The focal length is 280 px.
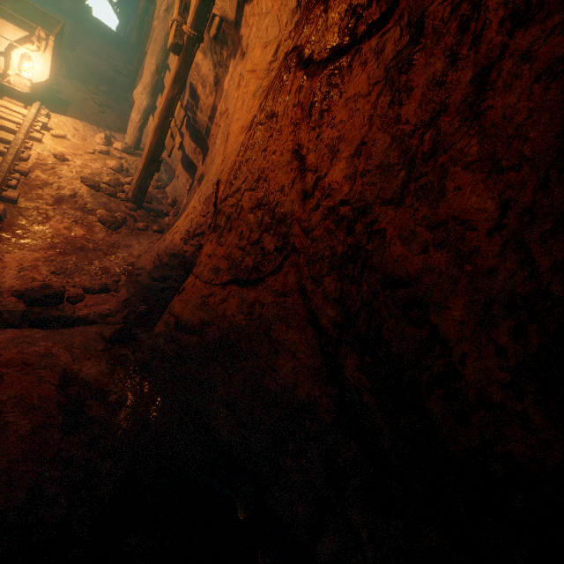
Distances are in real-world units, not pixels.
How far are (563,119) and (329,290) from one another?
51.5 inches

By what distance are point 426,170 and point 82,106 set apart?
923 centimetres

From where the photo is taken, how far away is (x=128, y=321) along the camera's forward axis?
366cm

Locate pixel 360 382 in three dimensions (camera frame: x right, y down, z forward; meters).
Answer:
(0.47, 0.61, 1.70)

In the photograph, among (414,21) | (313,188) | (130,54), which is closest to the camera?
(414,21)

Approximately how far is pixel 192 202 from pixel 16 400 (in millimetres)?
3178

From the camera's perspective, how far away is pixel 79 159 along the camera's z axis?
547 centimetres

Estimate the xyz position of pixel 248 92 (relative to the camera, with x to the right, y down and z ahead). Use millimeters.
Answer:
(-390, -2185, 3244)

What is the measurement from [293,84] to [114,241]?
12.3 feet

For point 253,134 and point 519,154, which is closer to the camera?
point 519,154

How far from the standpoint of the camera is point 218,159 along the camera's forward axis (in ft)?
12.8

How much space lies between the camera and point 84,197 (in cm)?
473

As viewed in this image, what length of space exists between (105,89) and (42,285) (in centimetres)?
858

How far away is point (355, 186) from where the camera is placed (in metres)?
1.68

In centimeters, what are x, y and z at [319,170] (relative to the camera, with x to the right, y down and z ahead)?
(27, -80, 202)

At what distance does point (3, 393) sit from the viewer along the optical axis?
7.19 feet

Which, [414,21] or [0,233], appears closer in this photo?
[414,21]

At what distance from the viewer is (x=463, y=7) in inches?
52.7

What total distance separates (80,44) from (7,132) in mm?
8870

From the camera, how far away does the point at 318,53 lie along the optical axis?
203cm

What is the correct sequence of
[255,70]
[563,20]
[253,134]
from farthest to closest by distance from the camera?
1. [255,70]
2. [253,134]
3. [563,20]

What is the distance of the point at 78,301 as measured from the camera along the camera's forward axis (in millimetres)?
3436

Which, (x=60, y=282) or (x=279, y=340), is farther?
(x=60, y=282)
